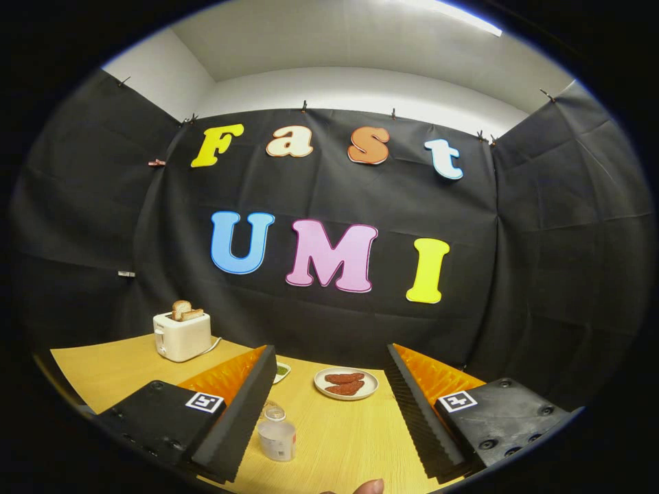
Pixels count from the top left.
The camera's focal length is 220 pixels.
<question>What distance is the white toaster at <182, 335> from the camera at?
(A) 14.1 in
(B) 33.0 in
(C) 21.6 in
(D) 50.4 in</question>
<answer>(C)</answer>
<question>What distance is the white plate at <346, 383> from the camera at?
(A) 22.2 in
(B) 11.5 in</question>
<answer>(A)</answer>
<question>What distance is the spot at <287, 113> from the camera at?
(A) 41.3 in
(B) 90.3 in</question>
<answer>(A)</answer>
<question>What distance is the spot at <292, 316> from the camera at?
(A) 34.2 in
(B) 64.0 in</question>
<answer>(A)</answer>
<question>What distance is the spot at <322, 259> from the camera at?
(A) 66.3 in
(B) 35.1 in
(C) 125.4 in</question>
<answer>(B)</answer>
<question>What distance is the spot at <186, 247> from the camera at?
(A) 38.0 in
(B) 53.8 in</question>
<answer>(A)</answer>
